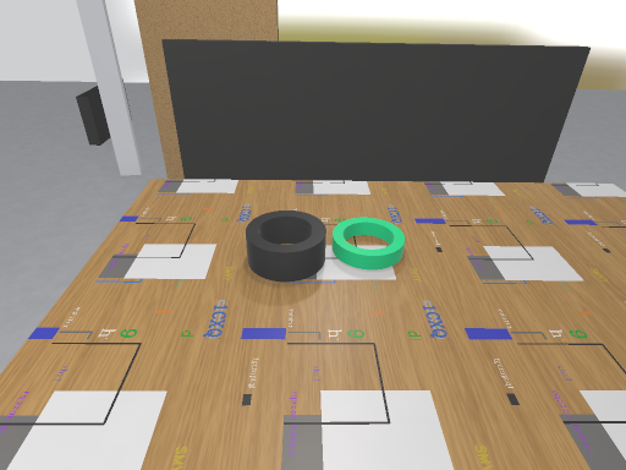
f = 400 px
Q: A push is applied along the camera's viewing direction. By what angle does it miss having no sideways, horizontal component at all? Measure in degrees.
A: 58
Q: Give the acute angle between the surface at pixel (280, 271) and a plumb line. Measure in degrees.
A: 0
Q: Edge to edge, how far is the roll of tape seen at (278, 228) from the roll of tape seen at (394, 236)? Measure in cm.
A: 1.4
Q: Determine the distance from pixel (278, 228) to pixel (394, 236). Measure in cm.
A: 17.3
